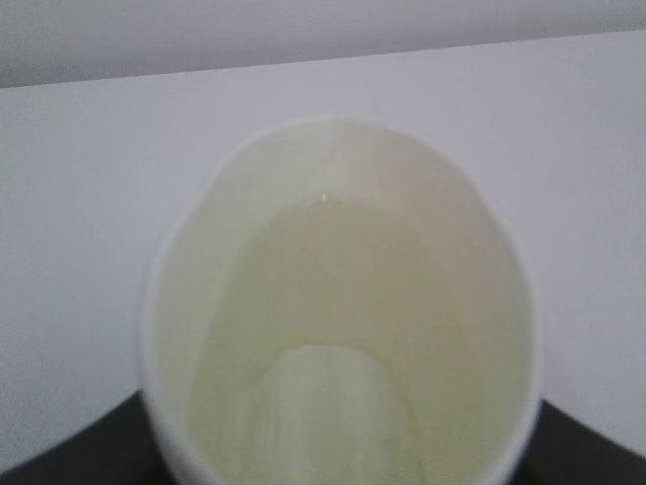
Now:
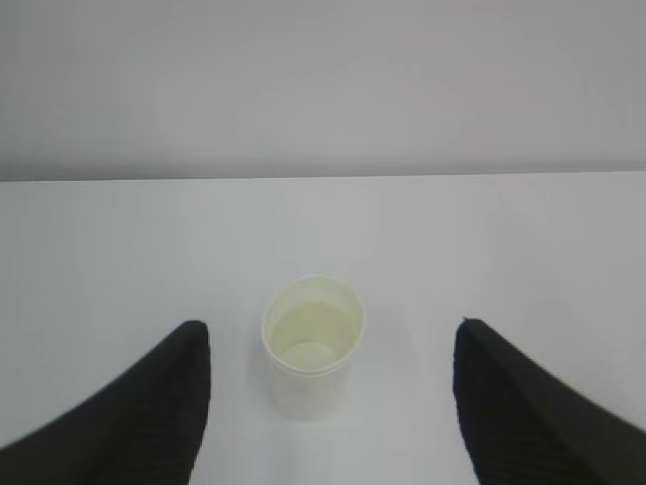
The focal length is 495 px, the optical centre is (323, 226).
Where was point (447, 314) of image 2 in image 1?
[610, 250]
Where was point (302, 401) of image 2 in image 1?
out of view
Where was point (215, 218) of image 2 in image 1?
[82, 138]
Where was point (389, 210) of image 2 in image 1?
[414, 95]
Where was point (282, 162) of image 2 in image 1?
[209, 48]
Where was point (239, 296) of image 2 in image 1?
[132, 274]
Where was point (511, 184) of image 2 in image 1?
[597, 45]
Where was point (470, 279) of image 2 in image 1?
[617, 180]
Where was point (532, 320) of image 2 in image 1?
out of view
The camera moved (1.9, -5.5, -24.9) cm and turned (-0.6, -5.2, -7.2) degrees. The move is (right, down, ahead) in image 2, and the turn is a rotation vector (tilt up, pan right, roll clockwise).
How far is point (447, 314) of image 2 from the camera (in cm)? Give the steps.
Same point in image 1: (610, 250)
Lens distortion: small
Corrected for the turn = (610, 250) rotated by (0.6, 5.2, 7.2) degrees = (668, 287)
Shift in x = 668 − 447 = 221 px
Pixels from centre = 668 − 323 = 345 px
Depth = (focal length × move right − pixels from centre × move ahead) / shift = (495 × 1.9 − 345 × (-24.9)) / 221 = (940.5 − (-8590.5)) / 221 = 9531 / 221 = 43.1 cm
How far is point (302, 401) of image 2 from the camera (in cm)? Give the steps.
Same point in image 1: out of view, so can't triangulate
Depth by eye ≈ 35.4 cm
